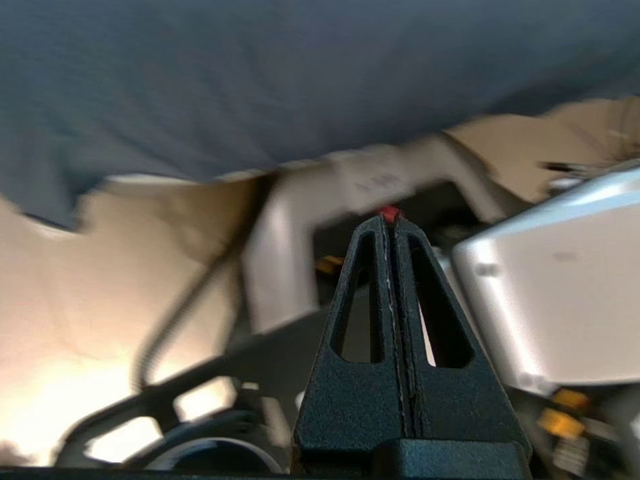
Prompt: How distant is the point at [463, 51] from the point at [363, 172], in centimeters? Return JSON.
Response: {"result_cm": 27.3}

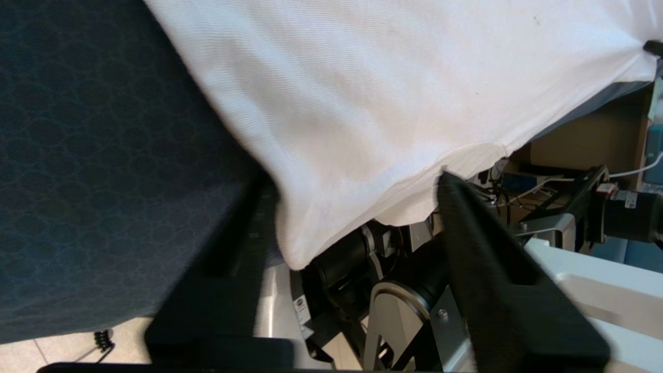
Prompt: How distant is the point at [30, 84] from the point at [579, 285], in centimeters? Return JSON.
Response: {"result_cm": 49.8}

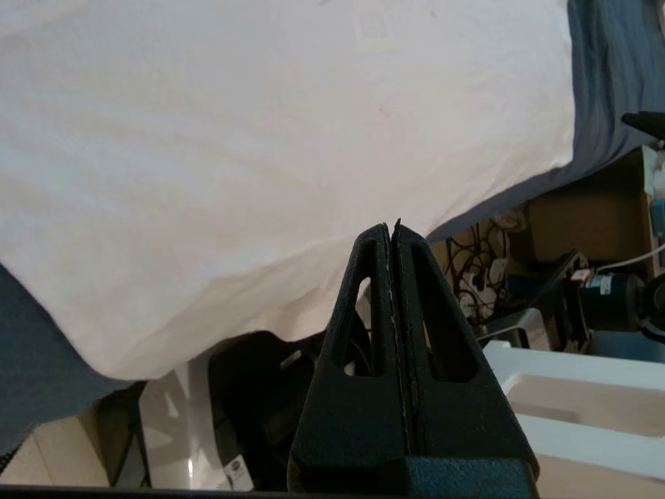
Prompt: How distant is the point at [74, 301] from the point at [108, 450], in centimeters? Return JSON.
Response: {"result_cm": 63.5}

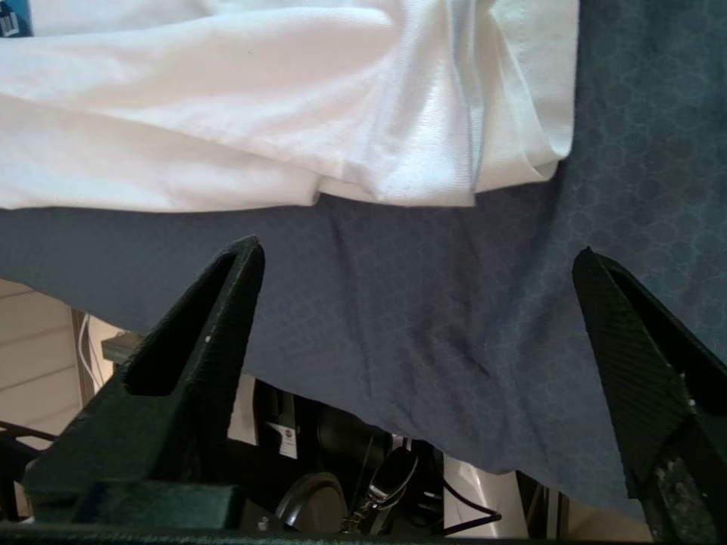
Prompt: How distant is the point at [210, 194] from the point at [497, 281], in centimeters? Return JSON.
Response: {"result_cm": 14.9}

